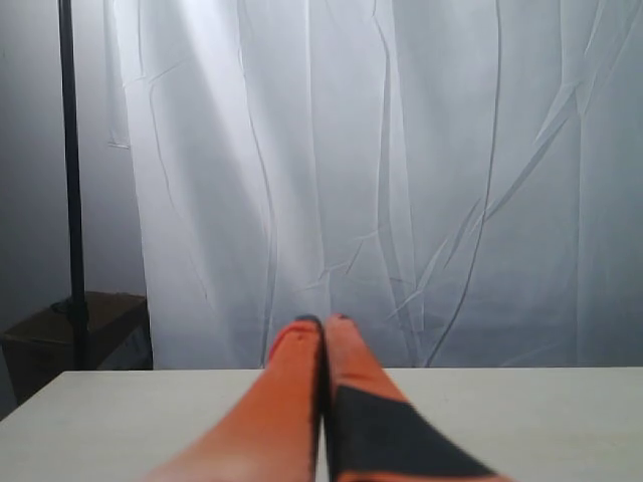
Which one is closer to the lens, the spot at x=534, y=448 or the spot at x=453, y=250, in this image?
a) the spot at x=534, y=448
b) the spot at x=453, y=250
Answer: a)
Which one is more in the foreground, the spot at x=639, y=310 or the spot at x=513, y=461?
a) the spot at x=513, y=461
b) the spot at x=639, y=310
Answer: a)
What is the distance between the camera and the spot at x=292, y=188?
a) 788 mm
b) 1157 mm
Answer: a)
Under 2000 mm from the camera, the spot at x=101, y=107?
a) Yes
b) No
Answer: a)
Distance of the spot at x=639, y=310 relative to the spot at x=453, y=250?
a) 123 mm
b) 308 mm
c) 195 mm
Answer: b)
Please tell me the depth of the spot at x=587, y=243 as seen from the camera.
a) 1159 mm
b) 783 mm
c) 358 mm
d) 529 mm
Answer: b)
